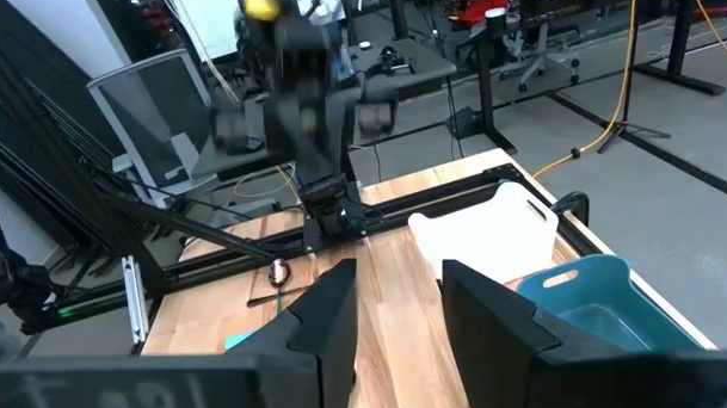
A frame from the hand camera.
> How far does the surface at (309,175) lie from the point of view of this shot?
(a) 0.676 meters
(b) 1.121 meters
a
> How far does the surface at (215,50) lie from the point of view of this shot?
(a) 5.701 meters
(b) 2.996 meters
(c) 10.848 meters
b
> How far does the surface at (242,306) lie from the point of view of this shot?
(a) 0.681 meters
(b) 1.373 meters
a
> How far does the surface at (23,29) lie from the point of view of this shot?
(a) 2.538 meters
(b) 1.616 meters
a
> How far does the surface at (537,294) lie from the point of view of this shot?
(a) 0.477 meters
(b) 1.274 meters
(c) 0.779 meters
a
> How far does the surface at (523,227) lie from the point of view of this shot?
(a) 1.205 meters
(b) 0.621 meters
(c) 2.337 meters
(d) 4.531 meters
b
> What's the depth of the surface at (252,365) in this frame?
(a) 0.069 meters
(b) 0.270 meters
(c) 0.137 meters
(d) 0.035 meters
d
